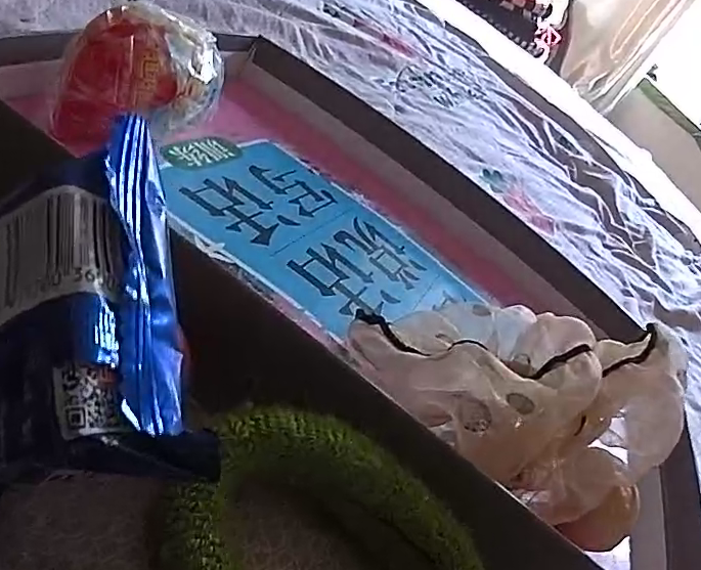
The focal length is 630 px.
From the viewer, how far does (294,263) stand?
0.221 metres

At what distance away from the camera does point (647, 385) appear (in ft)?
0.535

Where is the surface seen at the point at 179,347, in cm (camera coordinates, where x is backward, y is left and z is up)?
(-10.2, 2.9, -1.0)

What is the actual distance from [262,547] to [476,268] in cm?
21.8

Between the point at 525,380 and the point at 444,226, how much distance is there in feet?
0.638

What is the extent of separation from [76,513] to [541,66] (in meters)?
1.638

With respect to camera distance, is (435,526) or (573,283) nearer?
(435,526)

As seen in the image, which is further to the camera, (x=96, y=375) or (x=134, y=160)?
(x=134, y=160)

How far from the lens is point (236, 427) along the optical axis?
12.3 centimetres

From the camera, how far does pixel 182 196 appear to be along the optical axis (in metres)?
0.219

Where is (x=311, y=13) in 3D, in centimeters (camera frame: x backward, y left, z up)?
(-52.9, 3.4, 24.7)

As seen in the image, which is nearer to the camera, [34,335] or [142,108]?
[34,335]

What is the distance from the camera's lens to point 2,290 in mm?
92

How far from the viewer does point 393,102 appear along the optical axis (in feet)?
1.583

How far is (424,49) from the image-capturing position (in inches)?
27.01

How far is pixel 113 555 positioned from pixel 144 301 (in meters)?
0.058

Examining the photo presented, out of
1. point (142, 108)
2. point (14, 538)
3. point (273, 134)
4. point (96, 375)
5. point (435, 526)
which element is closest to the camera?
point (96, 375)

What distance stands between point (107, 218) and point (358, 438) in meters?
0.070

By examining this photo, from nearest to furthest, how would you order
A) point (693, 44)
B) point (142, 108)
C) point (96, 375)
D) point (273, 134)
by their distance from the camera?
point (96, 375) → point (142, 108) → point (273, 134) → point (693, 44)

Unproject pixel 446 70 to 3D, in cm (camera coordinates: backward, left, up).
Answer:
(-67.0, -10.5, 24.3)

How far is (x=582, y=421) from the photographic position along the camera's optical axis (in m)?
0.153

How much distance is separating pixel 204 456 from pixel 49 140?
0.322 ft

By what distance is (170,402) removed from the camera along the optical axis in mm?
94
